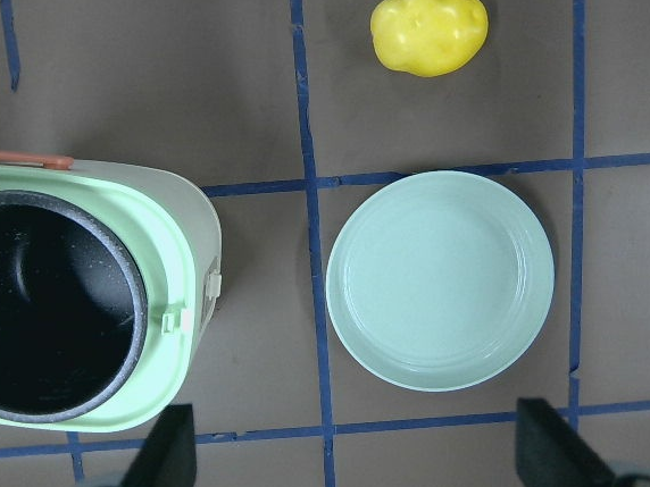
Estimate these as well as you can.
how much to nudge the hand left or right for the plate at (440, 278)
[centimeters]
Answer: right: 10.3 centimeters
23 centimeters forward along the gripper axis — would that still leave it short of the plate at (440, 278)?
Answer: yes
